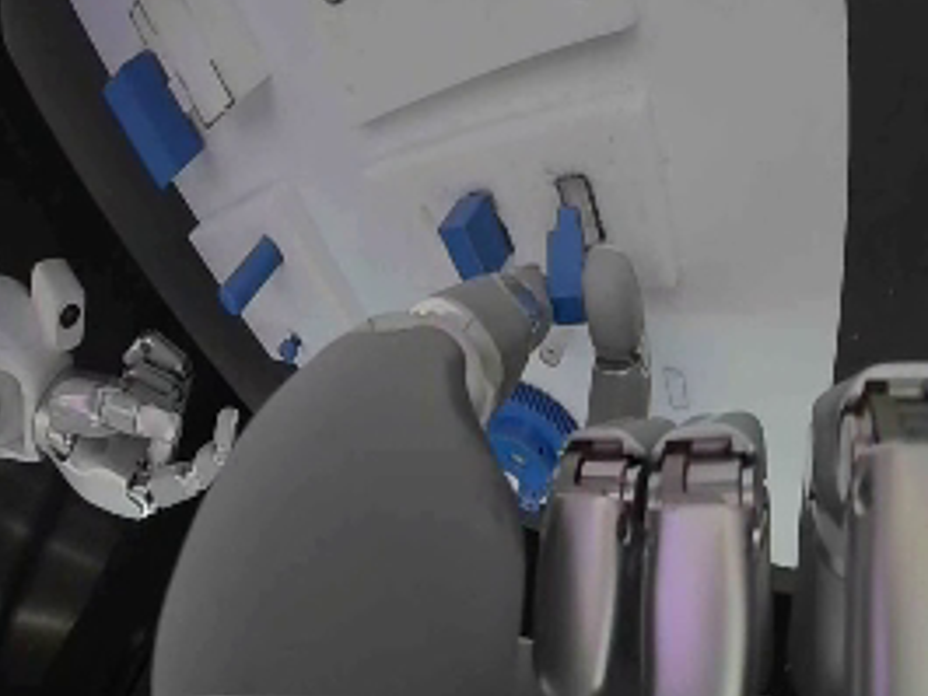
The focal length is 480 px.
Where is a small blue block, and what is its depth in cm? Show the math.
Location: (474, 232)
Endpoints: (445, 248), (504, 223)
Size in pixels = √((504 − 445)² + (248 − 223)²) = 64 px
True size ≈ 2.1 cm
Depth = focal length × true size ÷ size in pixels = 480 × 2.1 ÷ 64 = 15.8 cm
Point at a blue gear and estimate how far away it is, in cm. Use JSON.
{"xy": [527, 438], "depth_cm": 22.9}
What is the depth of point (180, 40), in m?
0.156
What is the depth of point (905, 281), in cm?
11.3
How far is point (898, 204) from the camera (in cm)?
10.2
